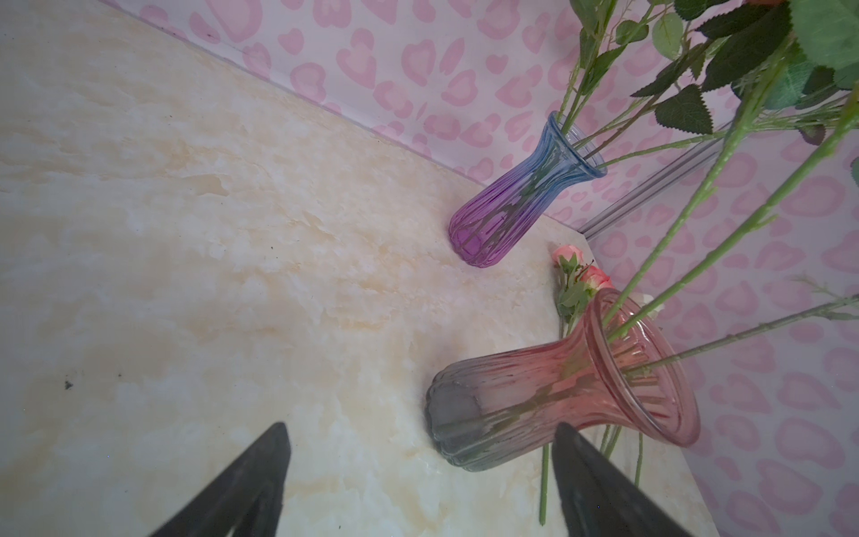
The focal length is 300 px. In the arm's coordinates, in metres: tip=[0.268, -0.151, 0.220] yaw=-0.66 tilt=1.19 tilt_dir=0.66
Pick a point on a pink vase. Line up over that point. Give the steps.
Pink vase: at (499, 399)
Where the gripper would land: (272, 487)
Error right in the image ≈ 0.153 m
Error up in the image ≈ 0.058 m
Image right, in the arm's axes = (cos(yaw), sin(yaw)) = (cos(-0.66), sin(-0.66)) = (0.790, -0.613)
Image up, in the arm's axes = (-sin(yaw), cos(yaw)) = (0.613, 0.790)
Move = error right · image right + error up · image up = 0.153 · (0.790, -0.613) + 0.058 · (0.613, 0.790) = (0.156, -0.048) m
Goal = tip + move = (0.268, -0.151) + (0.156, -0.048) = (0.424, -0.199) m
Distance to move = √(0.156² + (-0.048)²) = 0.163 m
Already lined up (within 0.02 m)? 0.163 ≥ 0.02, so no
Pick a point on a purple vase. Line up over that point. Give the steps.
Purple vase: at (490, 222)
Where the gripper would land: (272, 487)
Error right in the image ≈ 0.209 m
Error up in the image ≈ 0.309 m
Image right, in the arm's axes = (cos(yaw), sin(yaw)) = (cos(-0.66), sin(-0.66)) = (0.790, -0.613)
Image up, in the arm's axes = (-sin(yaw), cos(yaw)) = (0.613, 0.790)
Move = error right · image right + error up · image up = 0.209 · (0.790, -0.613) + 0.309 · (0.613, 0.790) = (0.355, 0.116) m
Goal = tip + move = (0.268, -0.151) + (0.355, 0.116) = (0.623, -0.035) m
Distance to move = √(0.355² + 0.116²) = 0.373 m
Already lined up (within 0.02 m)? 0.373 ≥ 0.02, so no
